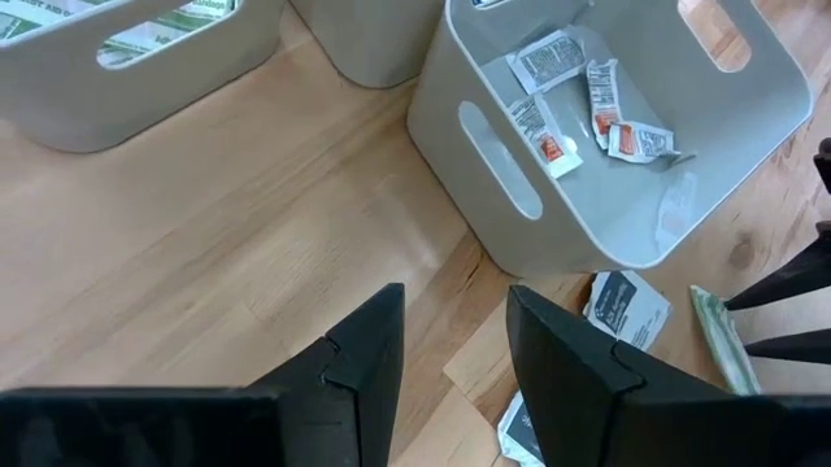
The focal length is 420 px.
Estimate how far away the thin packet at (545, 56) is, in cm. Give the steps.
True size ~ 3.0 cm
Endpoints: (538, 41), (559, 83)
Apparent size = sqrt((559 - 538)**2 + (83 - 41)**2) = 47 px
Distance from the camera = focal length * true size / apparent size = 420 * 3.0 / 47 = 26.8 cm
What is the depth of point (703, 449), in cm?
4.3
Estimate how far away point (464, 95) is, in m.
0.178
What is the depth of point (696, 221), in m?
0.183
